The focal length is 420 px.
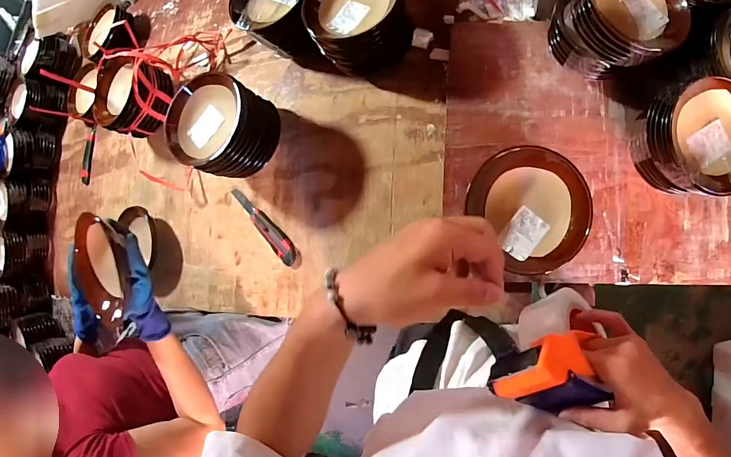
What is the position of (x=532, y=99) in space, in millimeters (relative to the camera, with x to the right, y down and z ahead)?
(293, -243, 694)

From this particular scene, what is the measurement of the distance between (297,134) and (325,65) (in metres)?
0.16

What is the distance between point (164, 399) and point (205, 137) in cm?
44.9

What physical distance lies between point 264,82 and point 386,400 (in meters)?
0.73

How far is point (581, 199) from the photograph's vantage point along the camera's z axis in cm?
48.4

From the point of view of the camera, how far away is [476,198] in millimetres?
505

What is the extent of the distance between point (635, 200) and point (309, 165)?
2.097ft

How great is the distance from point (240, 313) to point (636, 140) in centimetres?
84.3

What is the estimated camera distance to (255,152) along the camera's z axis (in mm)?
771

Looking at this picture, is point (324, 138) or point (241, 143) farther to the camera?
point (324, 138)

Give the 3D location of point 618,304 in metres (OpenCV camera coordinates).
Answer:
(0.969, 0.294, 1.379)

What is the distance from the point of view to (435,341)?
1.796 feet

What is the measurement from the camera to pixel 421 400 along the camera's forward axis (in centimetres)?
41.0

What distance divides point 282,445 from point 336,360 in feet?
0.40

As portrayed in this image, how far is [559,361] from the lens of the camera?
293 millimetres

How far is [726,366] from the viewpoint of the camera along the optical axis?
0.91 metres

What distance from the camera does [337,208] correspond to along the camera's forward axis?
82.5cm

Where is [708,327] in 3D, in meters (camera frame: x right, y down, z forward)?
(1.298, 0.376, 1.170)

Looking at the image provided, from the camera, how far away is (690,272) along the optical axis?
0.61 m
